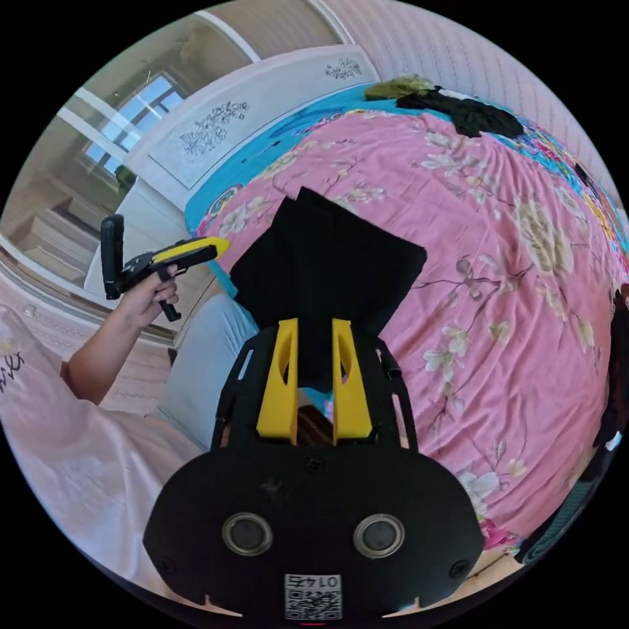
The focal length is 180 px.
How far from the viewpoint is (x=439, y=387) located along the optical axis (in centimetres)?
19.0

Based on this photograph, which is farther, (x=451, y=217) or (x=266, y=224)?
(x=266, y=224)

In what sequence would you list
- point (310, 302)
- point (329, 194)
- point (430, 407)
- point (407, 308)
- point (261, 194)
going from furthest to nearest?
point (261, 194) > point (329, 194) > point (310, 302) > point (407, 308) > point (430, 407)

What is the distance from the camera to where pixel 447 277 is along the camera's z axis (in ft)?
0.74

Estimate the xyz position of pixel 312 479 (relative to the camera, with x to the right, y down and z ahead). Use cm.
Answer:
(-0.1, 4.4, 4.0)

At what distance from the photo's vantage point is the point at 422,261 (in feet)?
0.80

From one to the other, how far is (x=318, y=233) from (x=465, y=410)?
363 millimetres

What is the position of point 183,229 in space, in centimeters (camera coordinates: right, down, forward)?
(-94.9, -66.1, 101.2)

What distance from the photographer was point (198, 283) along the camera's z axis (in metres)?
1.37

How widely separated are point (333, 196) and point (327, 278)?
8.10 inches

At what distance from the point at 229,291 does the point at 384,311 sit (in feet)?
1.41

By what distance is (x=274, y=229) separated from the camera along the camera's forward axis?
363 mm

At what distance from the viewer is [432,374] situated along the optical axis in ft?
0.65

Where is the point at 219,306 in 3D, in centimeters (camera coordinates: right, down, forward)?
(-25.6, -4.2, 44.7)

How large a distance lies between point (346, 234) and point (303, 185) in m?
0.23

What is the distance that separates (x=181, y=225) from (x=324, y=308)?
1.36 meters

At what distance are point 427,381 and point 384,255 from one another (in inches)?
7.62

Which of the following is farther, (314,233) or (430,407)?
(314,233)

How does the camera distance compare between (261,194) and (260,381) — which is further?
(261,194)

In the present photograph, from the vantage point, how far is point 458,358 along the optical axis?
0.625 feet

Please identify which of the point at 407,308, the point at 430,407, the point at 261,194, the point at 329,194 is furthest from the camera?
the point at 261,194

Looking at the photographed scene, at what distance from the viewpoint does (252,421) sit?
60 mm

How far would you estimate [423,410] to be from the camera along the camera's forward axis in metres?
0.19
